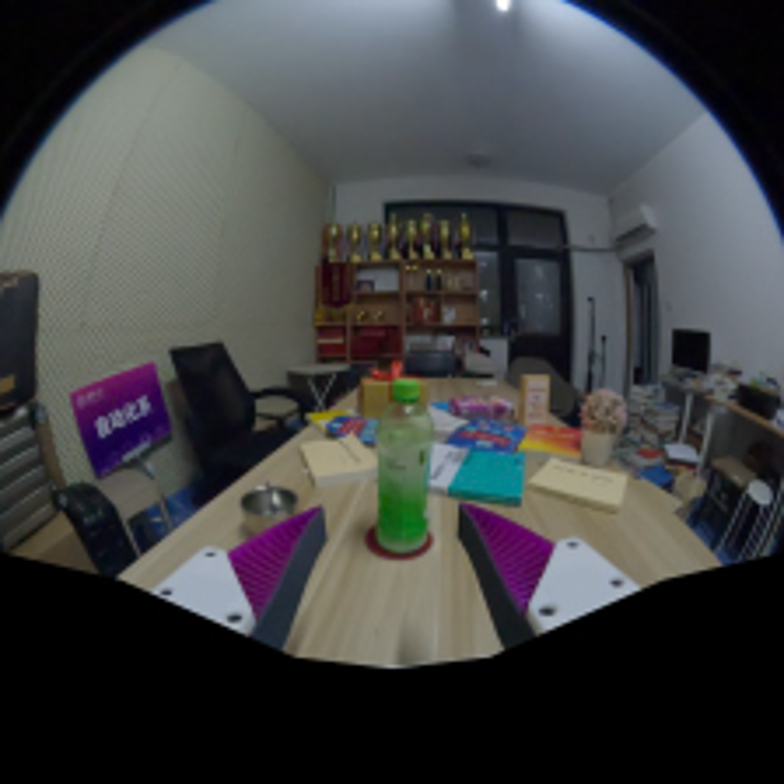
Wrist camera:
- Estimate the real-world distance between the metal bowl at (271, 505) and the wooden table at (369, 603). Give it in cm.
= 17.4
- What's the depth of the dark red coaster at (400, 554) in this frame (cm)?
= 33.5
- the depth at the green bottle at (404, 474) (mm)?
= 308
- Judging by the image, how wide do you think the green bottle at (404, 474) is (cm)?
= 5.1
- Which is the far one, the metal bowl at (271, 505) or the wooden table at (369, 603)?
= metal bowl
